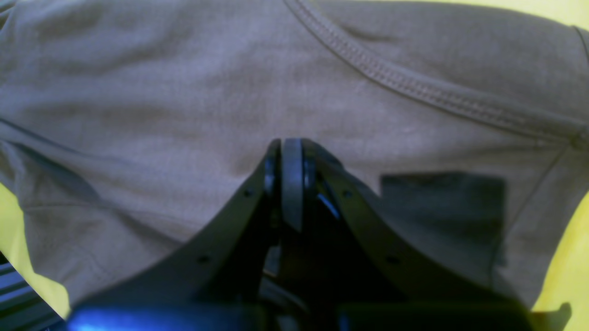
**Question:** How far away does the spot at (360, 208) sit from the point where this was shot? (Unit: m)
**Answer:** I'd estimate 0.076 meters.

**Question:** I'm trying to tell which is farther from the camera, the spot at (341, 139) or the spot at (369, 227).
**Answer:** The spot at (341, 139) is deeper.

**Question:** I need to know: is the spot at (388, 42) nearer the camera than the spot at (222, 159) is? Answer yes or no.
**Answer:** Yes.

